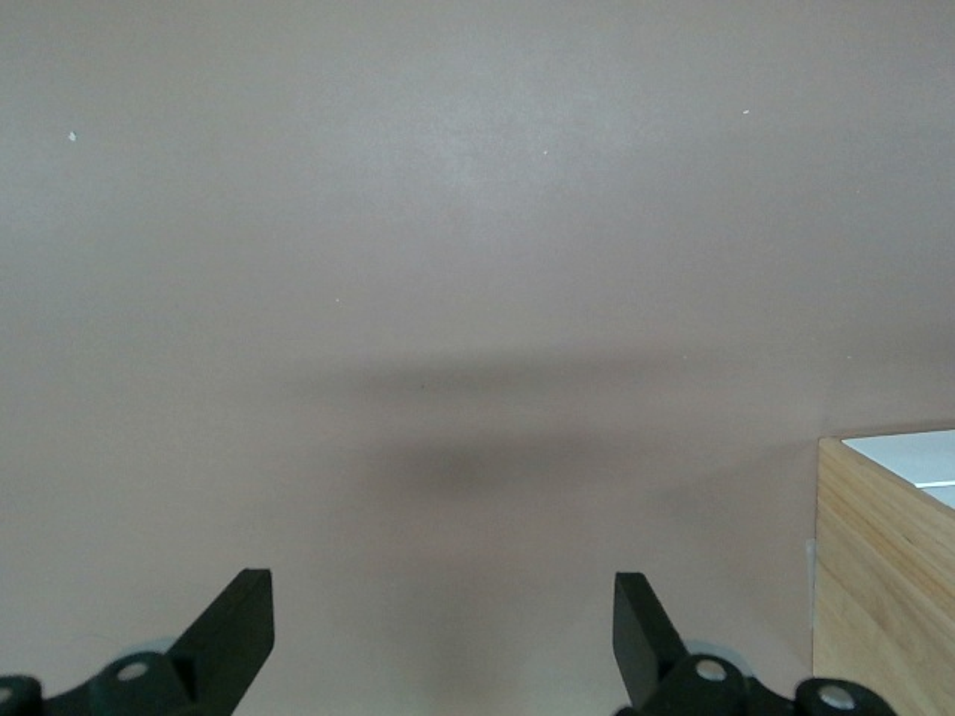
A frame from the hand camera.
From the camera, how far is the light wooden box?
17.7 inches
